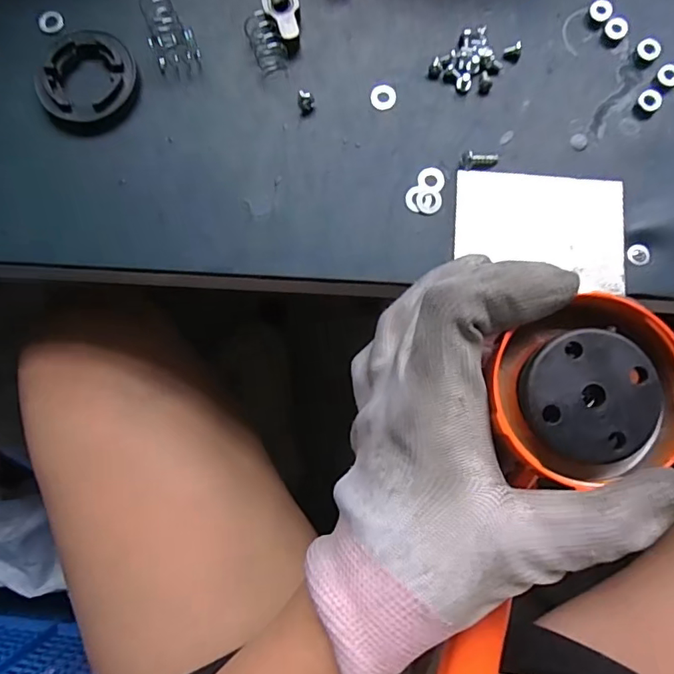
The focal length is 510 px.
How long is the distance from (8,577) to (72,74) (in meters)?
0.581

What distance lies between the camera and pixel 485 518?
16.3 cm

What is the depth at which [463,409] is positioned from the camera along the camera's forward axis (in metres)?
0.164

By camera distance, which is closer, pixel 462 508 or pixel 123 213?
pixel 462 508

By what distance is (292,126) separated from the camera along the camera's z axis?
24.6 cm

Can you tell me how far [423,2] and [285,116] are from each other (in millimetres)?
90

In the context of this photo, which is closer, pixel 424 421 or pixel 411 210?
pixel 424 421

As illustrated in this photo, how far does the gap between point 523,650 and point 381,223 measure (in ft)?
1.024

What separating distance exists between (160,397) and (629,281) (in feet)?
0.842

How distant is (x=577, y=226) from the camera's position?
0.230 m

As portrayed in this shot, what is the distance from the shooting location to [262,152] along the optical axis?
0.804 feet

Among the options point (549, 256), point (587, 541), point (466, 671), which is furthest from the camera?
point (549, 256)

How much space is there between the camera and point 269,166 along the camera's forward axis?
0.243 metres

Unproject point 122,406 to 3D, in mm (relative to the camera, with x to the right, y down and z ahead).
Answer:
(-123, 40, 295)

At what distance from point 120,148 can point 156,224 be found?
4.4 centimetres

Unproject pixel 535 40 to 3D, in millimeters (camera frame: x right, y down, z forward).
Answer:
(96, -144, 250)

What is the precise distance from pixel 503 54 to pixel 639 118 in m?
0.070

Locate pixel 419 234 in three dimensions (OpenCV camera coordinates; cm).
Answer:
(3.8, -4.7, 23.7)

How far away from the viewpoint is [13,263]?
23.9cm

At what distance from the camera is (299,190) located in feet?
0.790

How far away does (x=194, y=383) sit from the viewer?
0.332m

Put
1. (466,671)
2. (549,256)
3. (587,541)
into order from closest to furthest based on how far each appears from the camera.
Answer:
(587,541)
(466,671)
(549,256)

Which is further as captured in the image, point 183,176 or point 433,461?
point 183,176
